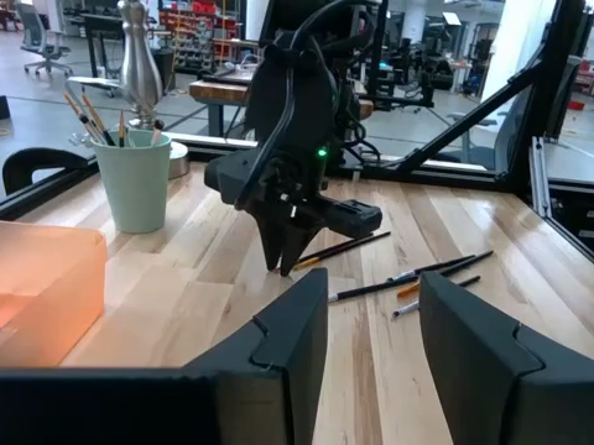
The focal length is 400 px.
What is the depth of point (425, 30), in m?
3.596
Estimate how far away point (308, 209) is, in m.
0.361
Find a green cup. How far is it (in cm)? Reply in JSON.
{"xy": [134, 166], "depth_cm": 43.4}
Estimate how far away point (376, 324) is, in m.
0.374
